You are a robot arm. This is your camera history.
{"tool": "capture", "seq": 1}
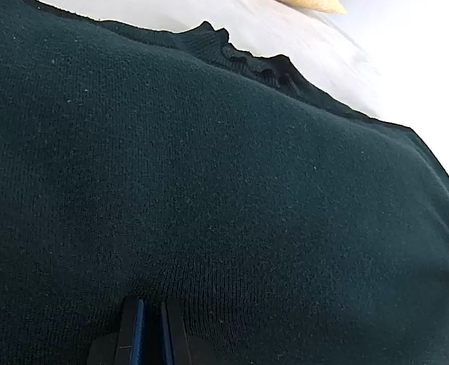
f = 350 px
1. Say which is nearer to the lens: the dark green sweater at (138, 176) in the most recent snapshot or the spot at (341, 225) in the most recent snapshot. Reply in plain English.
The dark green sweater at (138, 176) in the most recent snapshot is nearer the lens.
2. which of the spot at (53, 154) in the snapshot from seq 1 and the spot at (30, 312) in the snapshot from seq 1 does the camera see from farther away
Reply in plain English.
The farther one is the spot at (53, 154) in the snapshot from seq 1.
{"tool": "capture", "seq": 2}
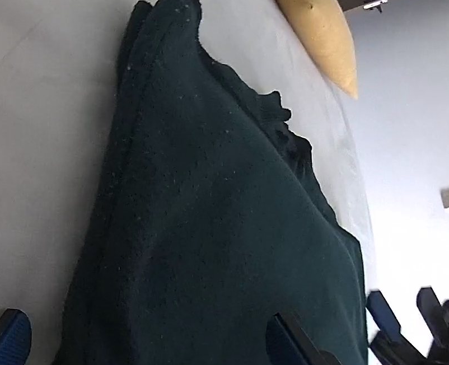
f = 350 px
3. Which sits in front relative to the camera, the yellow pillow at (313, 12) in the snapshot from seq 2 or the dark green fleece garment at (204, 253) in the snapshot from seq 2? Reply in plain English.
The dark green fleece garment.
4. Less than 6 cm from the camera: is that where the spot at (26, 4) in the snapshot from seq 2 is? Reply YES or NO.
NO
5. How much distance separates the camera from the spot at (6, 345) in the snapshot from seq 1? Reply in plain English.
It's roughly 7.6 cm from the lens.
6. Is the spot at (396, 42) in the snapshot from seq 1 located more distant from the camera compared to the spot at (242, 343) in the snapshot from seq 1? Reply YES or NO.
YES
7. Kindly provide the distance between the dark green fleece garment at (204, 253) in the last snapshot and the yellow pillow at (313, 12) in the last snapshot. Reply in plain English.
My estimate is 69.7 cm.
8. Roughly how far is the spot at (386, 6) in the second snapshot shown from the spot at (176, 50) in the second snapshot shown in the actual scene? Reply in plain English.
Estimated: 287.5 cm.
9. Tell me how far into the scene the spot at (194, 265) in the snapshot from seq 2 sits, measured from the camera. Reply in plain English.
Maybe 16.4 cm.
